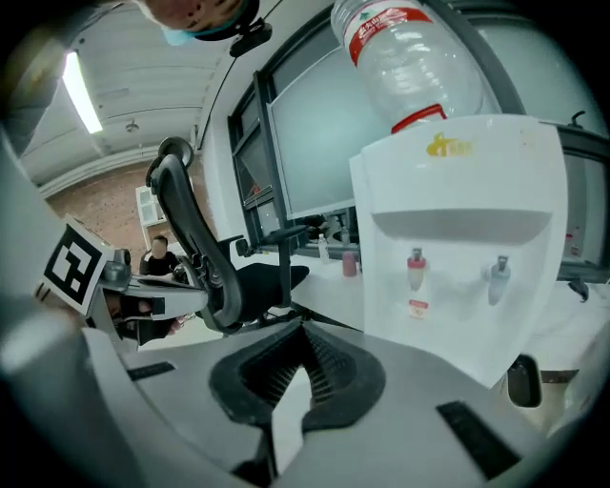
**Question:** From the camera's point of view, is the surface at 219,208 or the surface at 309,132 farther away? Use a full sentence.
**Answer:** Of the two, the surface at 309,132 and the surface at 219,208, the farther is the surface at 219,208.

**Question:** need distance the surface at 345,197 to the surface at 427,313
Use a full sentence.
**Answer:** The vector from the surface at 345,197 to the surface at 427,313 has a length of 34.2 in.

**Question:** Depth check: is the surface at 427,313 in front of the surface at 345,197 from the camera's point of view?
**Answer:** Yes.

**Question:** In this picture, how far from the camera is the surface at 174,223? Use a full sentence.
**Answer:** Relative to the camera, the surface at 174,223 sits at a depth of 22.3 in.

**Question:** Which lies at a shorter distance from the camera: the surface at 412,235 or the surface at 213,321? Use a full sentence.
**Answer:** The surface at 412,235 and the surface at 213,321 differ in depth, and the closer of them is the surface at 412,235.

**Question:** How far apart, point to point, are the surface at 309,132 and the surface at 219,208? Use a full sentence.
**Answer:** The surface at 309,132 and the surface at 219,208 are 66.7 in apart.

